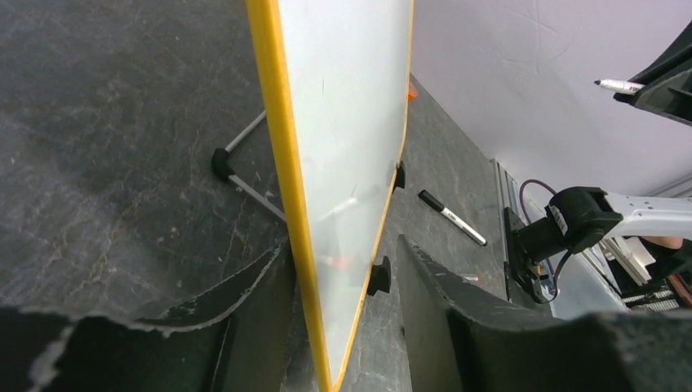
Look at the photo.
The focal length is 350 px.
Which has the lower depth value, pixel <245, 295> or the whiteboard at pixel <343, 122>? pixel <245, 295>
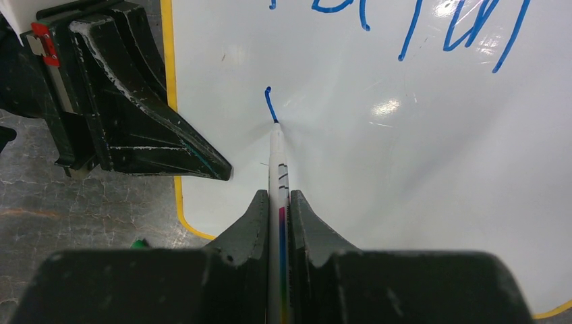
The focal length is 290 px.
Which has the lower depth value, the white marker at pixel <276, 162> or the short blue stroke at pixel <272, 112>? the white marker
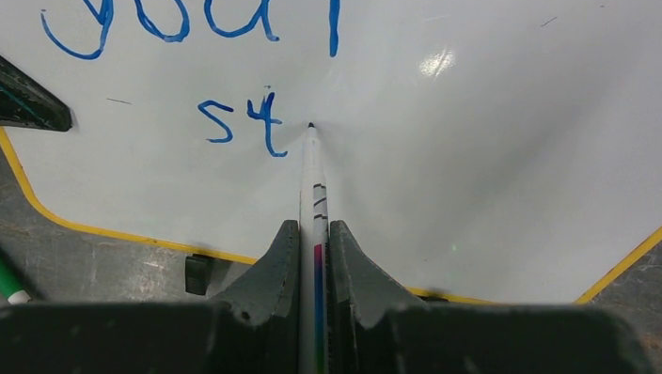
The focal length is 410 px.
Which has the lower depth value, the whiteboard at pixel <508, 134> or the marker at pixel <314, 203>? the marker
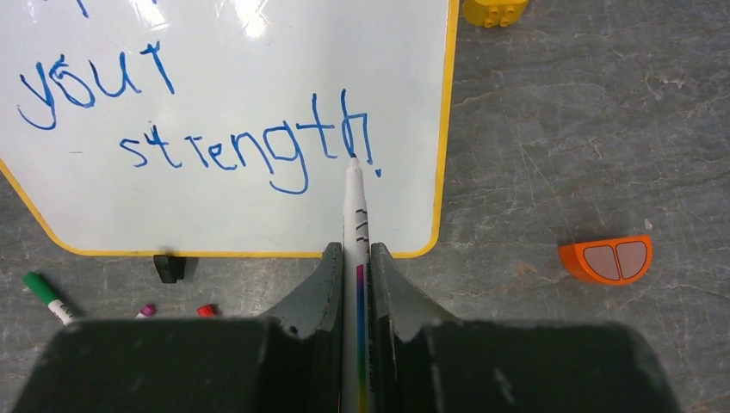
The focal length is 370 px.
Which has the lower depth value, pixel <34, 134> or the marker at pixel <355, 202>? the marker at pixel <355, 202>
